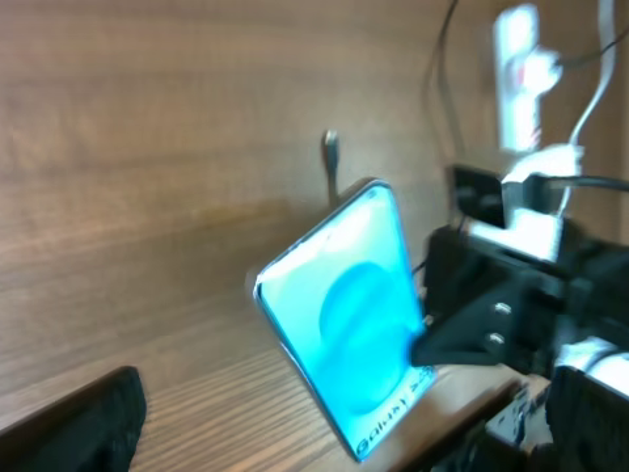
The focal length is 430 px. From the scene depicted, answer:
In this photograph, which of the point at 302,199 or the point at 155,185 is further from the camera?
the point at 302,199

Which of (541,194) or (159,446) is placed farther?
(159,446)

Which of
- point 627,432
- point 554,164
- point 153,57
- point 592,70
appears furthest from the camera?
point 592,70

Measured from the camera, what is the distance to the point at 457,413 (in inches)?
21.96

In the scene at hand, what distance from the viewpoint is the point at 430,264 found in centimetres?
26.4

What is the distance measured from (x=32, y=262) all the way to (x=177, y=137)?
128 mm

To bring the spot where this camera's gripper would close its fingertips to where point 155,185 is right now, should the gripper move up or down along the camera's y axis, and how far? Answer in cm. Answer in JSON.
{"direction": "up", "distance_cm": 7.1}

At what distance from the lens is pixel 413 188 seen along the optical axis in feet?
1.539

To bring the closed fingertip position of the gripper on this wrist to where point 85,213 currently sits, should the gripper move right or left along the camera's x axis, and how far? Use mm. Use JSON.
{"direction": "left", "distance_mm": 162}

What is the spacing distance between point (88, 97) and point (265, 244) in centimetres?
16.9

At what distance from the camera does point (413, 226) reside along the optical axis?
1.560ft

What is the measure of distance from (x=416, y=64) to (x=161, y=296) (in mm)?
345

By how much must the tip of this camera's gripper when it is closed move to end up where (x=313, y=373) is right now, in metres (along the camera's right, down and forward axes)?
(-0.007, 0.026, 0.090)

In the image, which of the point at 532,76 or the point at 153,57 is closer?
the point at 153,57

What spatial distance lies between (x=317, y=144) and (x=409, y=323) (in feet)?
0.750

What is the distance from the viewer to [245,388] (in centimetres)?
38.3

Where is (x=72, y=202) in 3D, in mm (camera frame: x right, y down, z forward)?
(-161, -22, 298)

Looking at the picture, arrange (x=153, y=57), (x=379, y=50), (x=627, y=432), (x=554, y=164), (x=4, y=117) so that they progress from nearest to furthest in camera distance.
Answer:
(x=627, y=432)
(x=554, y=164)
(x=4, y=117)
(x=153, y=57)
(x=379, y=50)

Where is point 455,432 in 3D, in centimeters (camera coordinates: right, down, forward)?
(19.1, 26.5, 55.8)

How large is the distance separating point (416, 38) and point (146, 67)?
28.1cm

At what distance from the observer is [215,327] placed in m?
0.362

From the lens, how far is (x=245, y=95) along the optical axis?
1.165ft

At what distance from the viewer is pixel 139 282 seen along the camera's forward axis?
1.068 ft

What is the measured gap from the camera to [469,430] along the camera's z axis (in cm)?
56.2

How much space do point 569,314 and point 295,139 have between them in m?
0.258

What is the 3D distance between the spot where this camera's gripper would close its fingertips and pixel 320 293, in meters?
0.080

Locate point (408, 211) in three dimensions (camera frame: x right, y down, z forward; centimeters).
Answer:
(10.5, -2.7, 46.9)
